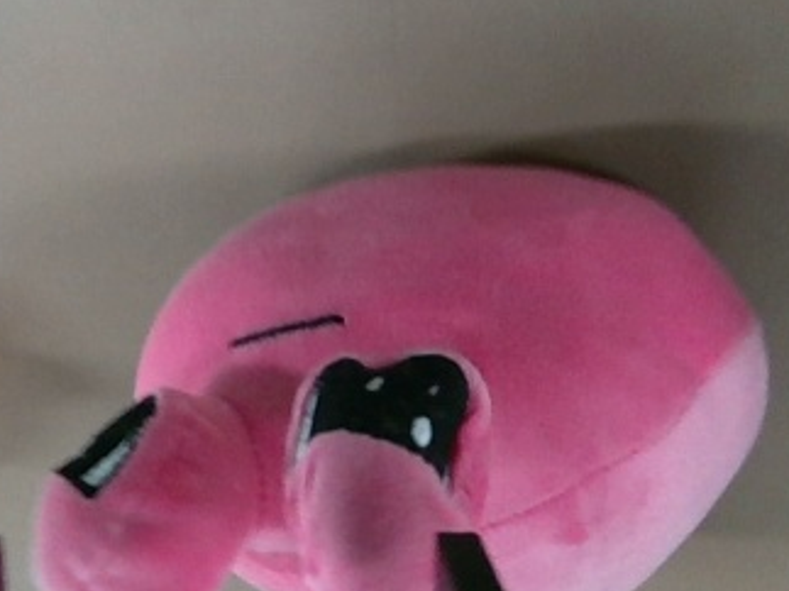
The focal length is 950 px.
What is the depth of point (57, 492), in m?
0.210
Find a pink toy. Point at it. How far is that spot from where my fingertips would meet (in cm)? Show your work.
Where the fingertips would meet: pixel (219, 567), depth: about 16.4 cm
Pink toy: pixel (501, 352), depth: about 22.1 cm
Ahead = object depth - fingertip depth = 22.1 - 16.4 = 5.7 cm
Right of the fingertips: about 6.2 cm
Down from the fingertips: about -2.9 cm
Distance = sqrt(ahead^2 + right^2 + down^2) = sqrt(5.7^2 + 6.2^2 + (-2.9)^2) = 8.9 cm
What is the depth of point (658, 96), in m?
0.294
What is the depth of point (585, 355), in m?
0.226
